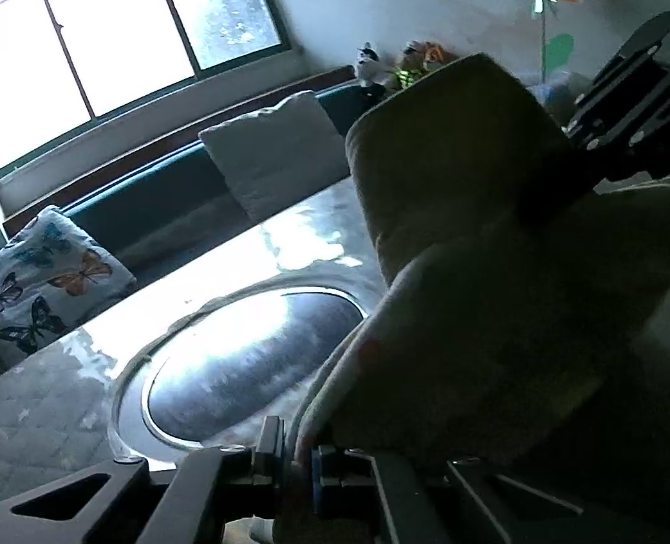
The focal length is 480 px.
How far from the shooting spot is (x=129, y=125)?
2519 millimetres

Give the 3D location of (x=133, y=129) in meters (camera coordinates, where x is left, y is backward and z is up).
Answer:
(1.160, -2.538, 0.859)

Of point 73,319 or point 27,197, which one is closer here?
point 73,319

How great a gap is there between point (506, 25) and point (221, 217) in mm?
1530

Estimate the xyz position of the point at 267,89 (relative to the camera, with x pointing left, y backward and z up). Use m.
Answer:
(0.423, -2.948, 1.207)

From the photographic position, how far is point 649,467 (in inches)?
8.45

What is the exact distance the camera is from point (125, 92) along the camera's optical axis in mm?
2597

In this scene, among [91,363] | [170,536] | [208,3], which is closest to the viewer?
[170,536]

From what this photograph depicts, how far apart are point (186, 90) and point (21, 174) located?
110.7cm

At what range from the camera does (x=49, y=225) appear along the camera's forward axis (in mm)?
1632

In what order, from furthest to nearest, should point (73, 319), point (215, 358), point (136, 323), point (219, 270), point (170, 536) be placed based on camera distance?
point (73, 319), point (219, 270), point (136, 323), point (215, 358), point (170, 536)

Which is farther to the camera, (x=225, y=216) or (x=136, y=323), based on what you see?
(x=225, y=216)

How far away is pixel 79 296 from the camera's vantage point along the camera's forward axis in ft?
5.098

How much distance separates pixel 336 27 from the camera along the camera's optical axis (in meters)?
2.625

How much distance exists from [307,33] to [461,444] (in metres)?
3.171

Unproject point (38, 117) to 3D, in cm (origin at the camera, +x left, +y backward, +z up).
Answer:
(172.0, -232.6, 96.2)

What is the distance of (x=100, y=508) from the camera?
0.219 ft

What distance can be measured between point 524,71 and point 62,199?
2.233 meters

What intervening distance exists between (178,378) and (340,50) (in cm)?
269.5

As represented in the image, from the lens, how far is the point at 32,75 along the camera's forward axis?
224.3cm

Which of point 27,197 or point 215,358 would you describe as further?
point 27,197

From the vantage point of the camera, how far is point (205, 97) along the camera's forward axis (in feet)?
9.010

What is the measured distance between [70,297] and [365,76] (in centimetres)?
185.3
